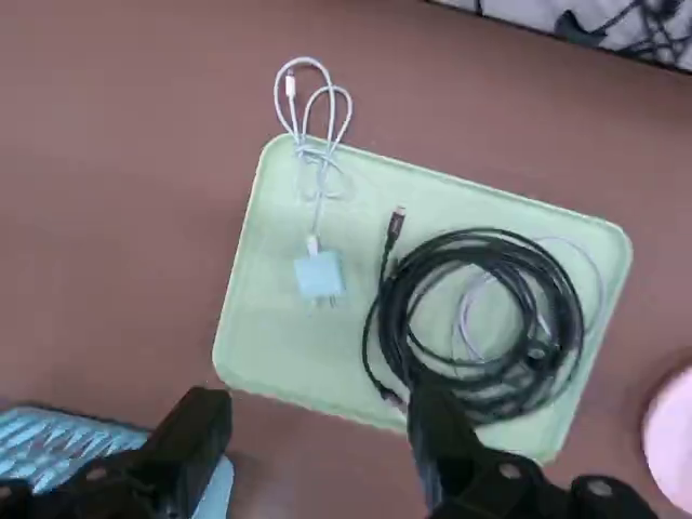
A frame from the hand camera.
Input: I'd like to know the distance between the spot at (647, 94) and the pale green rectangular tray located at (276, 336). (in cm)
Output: 44 cm
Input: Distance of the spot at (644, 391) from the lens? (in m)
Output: 0.44 m
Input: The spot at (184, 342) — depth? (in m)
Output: 0.44 m
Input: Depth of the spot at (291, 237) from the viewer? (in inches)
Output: 17 in
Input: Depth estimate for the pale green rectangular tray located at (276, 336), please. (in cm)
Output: 44 cm
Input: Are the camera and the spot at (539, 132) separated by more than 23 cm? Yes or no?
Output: yes
